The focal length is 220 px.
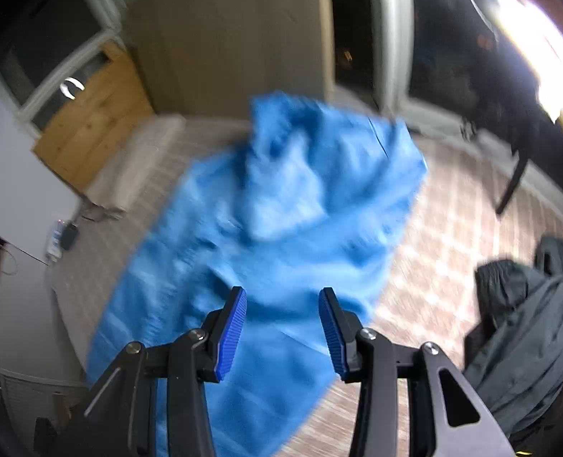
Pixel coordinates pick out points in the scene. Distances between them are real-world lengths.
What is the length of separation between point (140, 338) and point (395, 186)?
13.00 inches

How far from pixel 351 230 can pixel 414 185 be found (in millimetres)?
90

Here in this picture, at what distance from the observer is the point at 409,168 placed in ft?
0.686

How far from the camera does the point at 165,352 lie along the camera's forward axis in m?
0.064

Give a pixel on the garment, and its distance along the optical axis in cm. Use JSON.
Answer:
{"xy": [281, 225], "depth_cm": 21.2}

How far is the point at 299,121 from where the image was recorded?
0.275 meters

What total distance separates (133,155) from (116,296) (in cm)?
30.4

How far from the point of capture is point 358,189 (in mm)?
218

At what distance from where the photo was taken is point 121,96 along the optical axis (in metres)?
0.410

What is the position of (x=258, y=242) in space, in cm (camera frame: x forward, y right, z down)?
(21.3, -2.2, 1.4)

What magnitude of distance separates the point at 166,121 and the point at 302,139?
0.345 metres

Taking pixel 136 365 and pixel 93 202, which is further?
pixel 93 202

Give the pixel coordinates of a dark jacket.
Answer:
(521, 325)

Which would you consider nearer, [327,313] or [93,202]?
[327,313]

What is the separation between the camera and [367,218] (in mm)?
196

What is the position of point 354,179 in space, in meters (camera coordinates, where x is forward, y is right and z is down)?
(0.221, 0.077, -0.052)

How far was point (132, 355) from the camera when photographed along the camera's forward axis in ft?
0.182

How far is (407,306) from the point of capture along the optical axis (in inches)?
7.83

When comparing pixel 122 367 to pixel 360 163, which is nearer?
pixel 122 367
